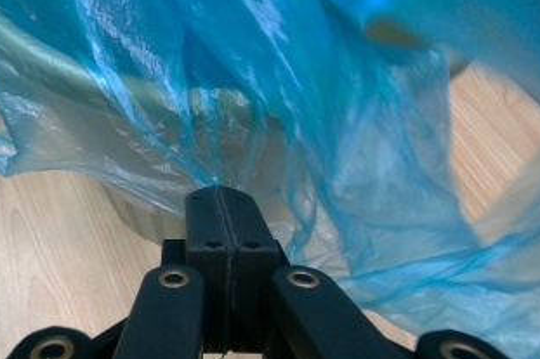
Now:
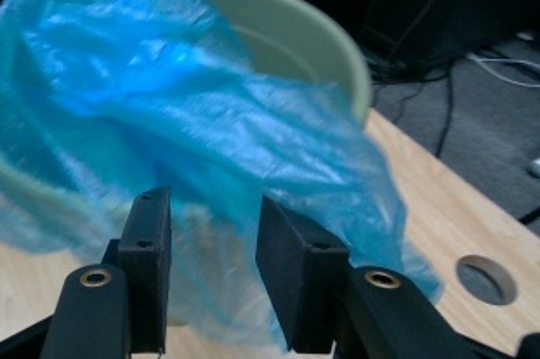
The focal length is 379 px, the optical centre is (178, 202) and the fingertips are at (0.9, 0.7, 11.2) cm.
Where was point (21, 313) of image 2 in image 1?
[28, 228]
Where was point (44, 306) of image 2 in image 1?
[54, 221]
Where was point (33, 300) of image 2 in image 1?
[42, 214]
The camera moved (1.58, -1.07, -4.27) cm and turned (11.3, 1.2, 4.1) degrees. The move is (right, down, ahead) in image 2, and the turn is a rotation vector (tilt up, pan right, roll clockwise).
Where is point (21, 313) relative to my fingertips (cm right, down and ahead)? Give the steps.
Same point in image 1: (28, 228)
Lens distortion: small
Corrected for the turn = (28, 228) rotated by (-11.3, -1.2, -4.1) degrees = (18, 317)
Shift in y = 317 - 313 = 4 px, too small to triangulate
Estimated depth ≈ 32.3 cm
Right of the camera = (x - centre x) · depth / focal length = (21 - 178) · 32.3 / 379 = -13.4 cm
Down from the camera = (y - centre y) · depth / focal length = (313 - 202) · 32.3 / 379 = 9.5 cm
From the fingertips = (right, down, depth) - fingertips = (-13.4, 9.5, 32.3) - (0.9, 0.7, 11.2) = (-14.3, 8.8, 21.1) cm
Is that point where the fingertips would close? no
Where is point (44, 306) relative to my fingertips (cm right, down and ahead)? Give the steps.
Same point in image 1: (54, 221)
Lens distortion: small
Corrected for the turn = (54, 221) rotated by (-11.3, -1.2, -4.1) degrees = (45, 308)
Shift in y = 308 - 306 = 2 px, too small to triangulate
Estimated depth ≈ 32.7 cm
Right of the camera = (x - centre x) · depth / focal length = (44 - 178) · 32.7 / 379 = -11.6 cm
Down from the camera = (y - centre y) · depth / focal length = (306 - 202) · 32.7 / 379 = 9.0 cm
From the fingertips = (right, down, depth) - fingertips = (-11.6, 9.0, 32.7) - (0.9, 0.7, 11.2) = (-12.5, 8.3, 21.5) cm
Is that point where the fingertips would close? no
